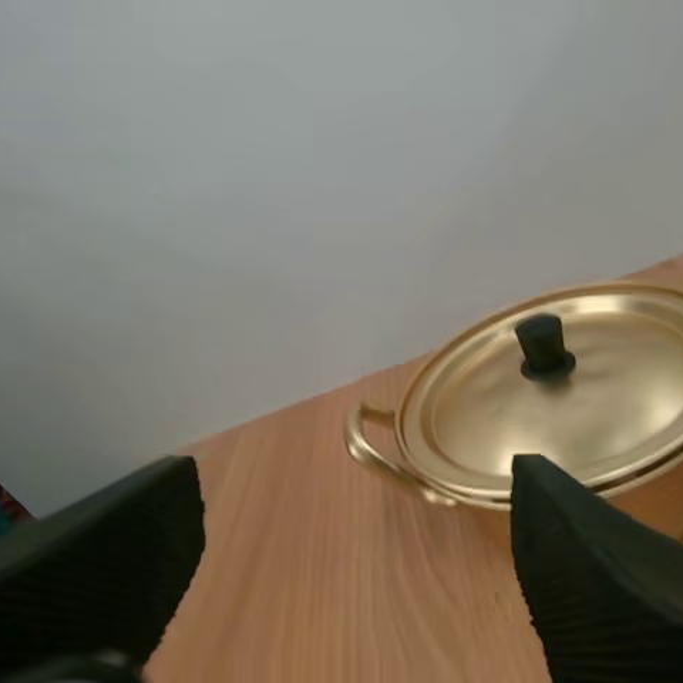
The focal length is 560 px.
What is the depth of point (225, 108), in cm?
40.7
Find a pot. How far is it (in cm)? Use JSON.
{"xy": [618, 377], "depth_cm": 25.2}
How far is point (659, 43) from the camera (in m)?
0.408
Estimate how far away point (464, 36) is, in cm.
39.7
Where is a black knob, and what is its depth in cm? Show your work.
Position in the image: (548, 362)
Edge pixels: (533, 318), (553, 379)
Span in pixels = sqrt((553 - 533)**2 + (379 - 318)**2) = 64 px
Physical span ~ 3.1 cm
Distance from the camera = focal length * physical span / span in pixels = 560 * 3.1 / 64 = 27.1 cm
